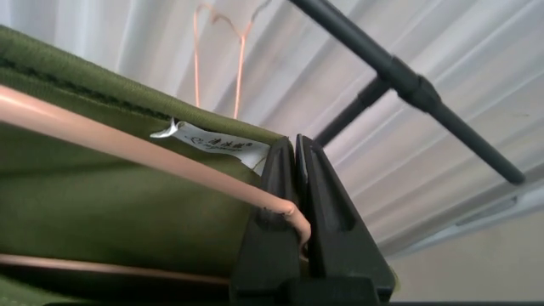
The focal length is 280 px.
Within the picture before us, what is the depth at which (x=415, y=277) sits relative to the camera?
3.884 ft

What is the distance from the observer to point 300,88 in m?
1.10

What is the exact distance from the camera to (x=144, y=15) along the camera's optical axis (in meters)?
1.02

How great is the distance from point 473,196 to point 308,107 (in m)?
0.88

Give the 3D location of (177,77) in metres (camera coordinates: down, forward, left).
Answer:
(-0.327, 1.181, 0.399)

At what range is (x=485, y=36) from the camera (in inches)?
33.88

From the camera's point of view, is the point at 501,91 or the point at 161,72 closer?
the point at 501,91

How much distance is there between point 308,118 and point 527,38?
74.9cm

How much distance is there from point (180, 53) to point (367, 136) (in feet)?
2.79

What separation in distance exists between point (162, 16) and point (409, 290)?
1.49 meters

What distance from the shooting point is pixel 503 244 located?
100.3cm

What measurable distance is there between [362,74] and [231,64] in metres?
0.51

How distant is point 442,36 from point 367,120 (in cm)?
38.4

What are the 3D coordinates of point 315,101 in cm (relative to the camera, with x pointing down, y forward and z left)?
(-21.6, 113.9, -18.8)

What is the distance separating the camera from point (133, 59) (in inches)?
44.91

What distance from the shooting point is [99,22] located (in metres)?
1.08

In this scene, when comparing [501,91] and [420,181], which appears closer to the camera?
[501,91]

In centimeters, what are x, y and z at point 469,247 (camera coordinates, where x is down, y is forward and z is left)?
(37.3, 108.5, -79.3)

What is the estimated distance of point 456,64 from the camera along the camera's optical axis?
92.8 cm

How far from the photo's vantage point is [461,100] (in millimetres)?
1014
